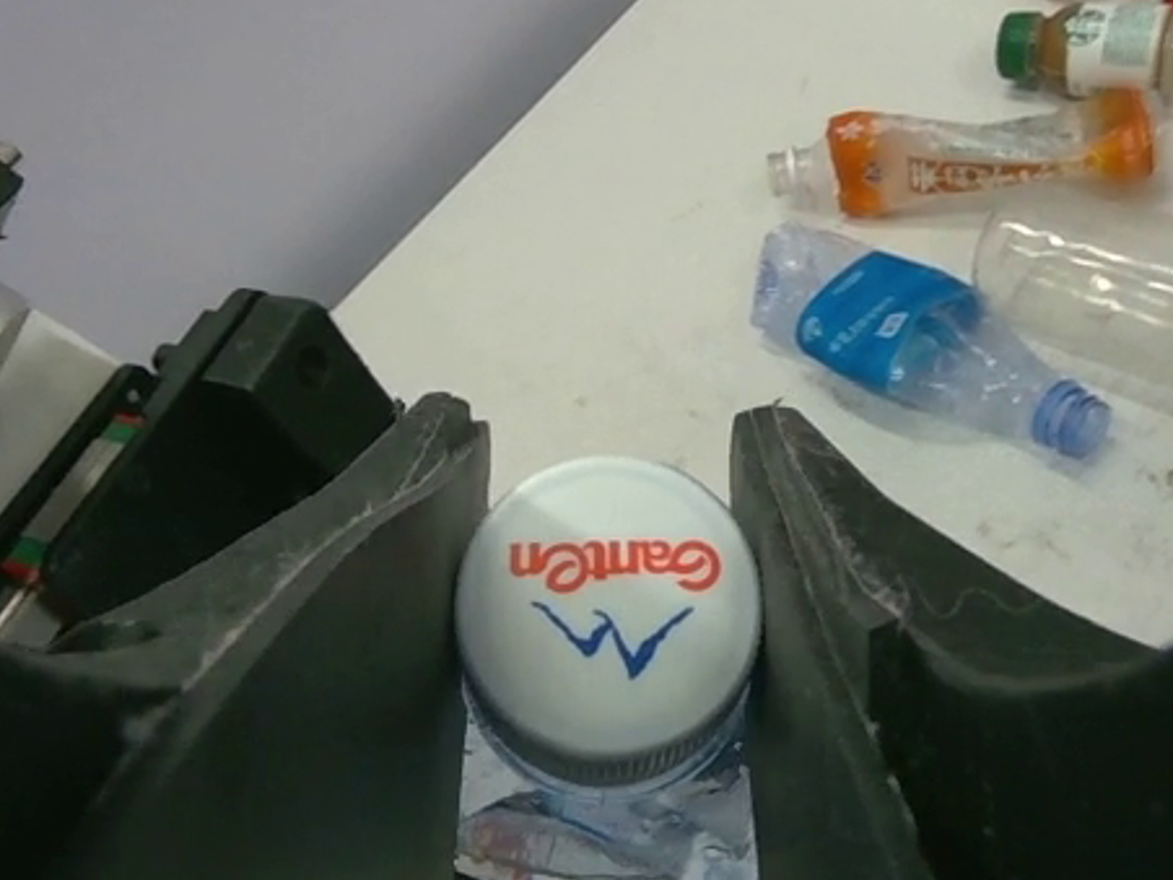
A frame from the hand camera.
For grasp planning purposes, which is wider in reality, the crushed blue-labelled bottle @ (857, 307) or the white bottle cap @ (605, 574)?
The crushed blue-labelled bottle

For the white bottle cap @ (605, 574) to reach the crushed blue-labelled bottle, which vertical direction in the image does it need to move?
Up

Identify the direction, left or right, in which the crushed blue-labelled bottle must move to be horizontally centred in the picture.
Left

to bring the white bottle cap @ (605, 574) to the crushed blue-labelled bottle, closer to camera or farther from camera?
Farther

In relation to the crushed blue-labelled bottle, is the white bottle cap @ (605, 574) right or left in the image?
Left

